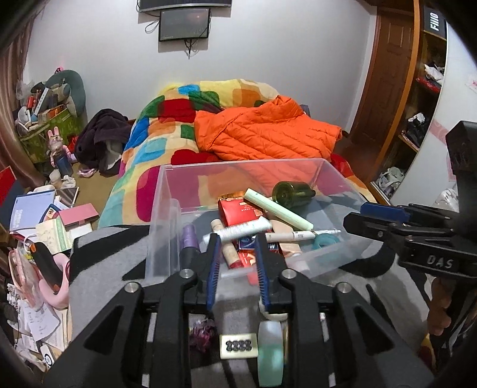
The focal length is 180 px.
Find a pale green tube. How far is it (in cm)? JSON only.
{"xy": [277, 210], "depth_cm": 24.0}
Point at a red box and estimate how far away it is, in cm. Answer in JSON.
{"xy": [238, 210], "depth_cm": 24.1}
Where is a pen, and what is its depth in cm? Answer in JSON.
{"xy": [301, 236], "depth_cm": 21.8}
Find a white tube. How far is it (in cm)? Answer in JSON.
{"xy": [238, 230], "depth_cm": 21.2}
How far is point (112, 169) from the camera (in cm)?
69.4
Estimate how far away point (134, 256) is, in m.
0.188
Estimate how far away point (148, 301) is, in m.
0.060
